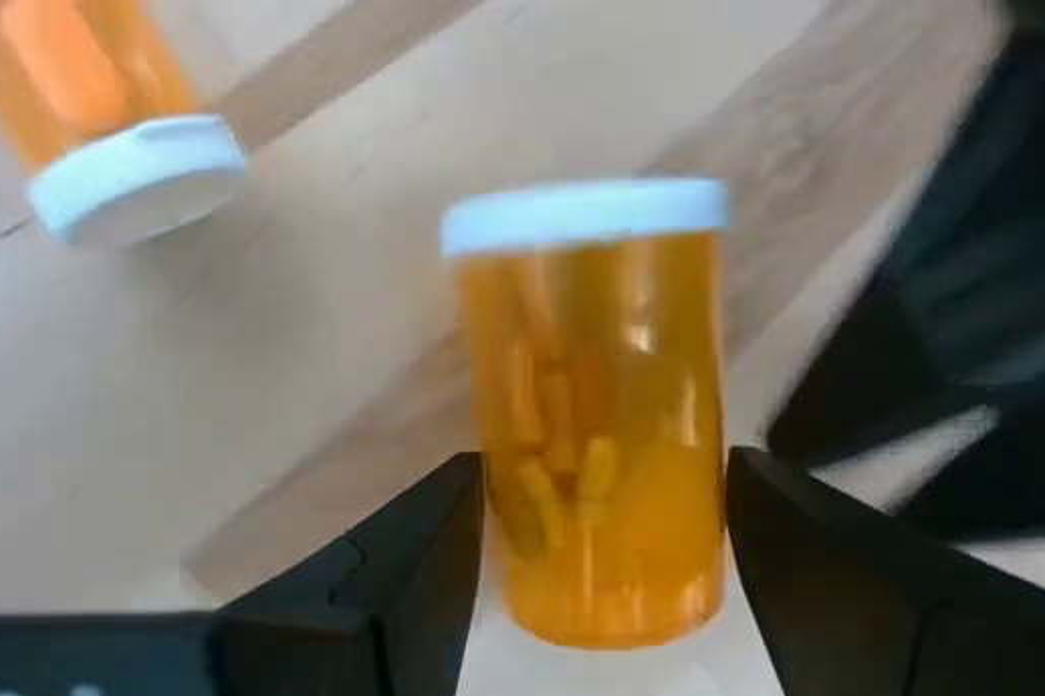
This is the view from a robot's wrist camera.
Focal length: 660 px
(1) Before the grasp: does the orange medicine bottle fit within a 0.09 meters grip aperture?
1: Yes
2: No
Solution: 1
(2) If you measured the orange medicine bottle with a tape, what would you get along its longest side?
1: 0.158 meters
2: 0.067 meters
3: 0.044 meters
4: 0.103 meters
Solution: 2
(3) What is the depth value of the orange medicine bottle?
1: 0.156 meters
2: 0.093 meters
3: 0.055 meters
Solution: 2
